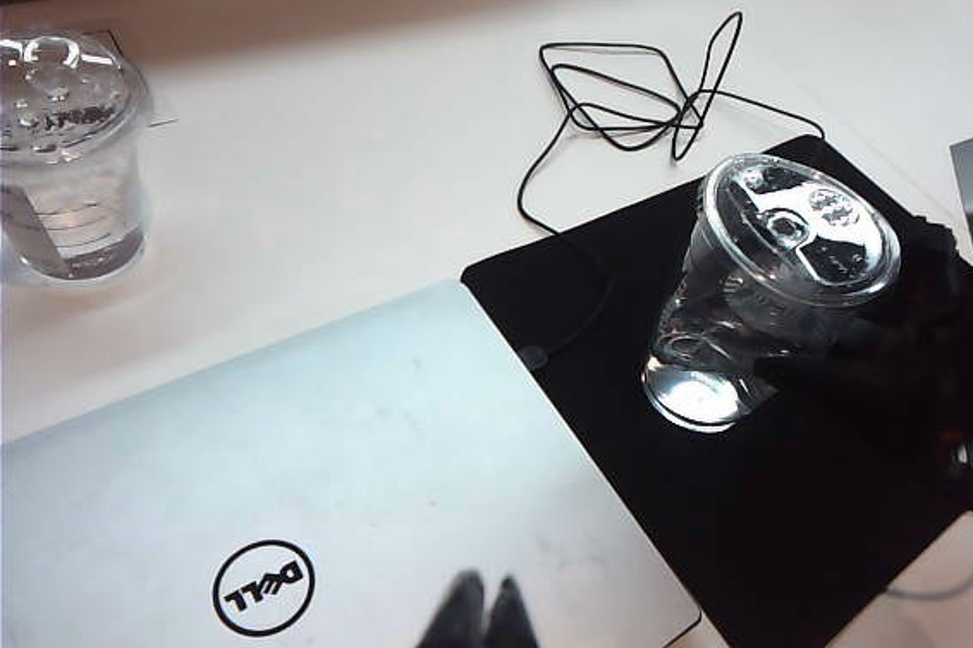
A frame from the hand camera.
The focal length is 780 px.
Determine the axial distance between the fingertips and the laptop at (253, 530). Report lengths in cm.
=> Looks like 18.7 cm.
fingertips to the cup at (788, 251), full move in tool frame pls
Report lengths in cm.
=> Measured from the fingertips in the gripper frame, the cup at (788, 251) lies 10.5 cm to the right, 7.1 cm down and 24.5 cm forward.
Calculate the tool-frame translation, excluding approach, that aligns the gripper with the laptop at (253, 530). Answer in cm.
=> It's 13.1 cm to the left and 18.2 cm down.
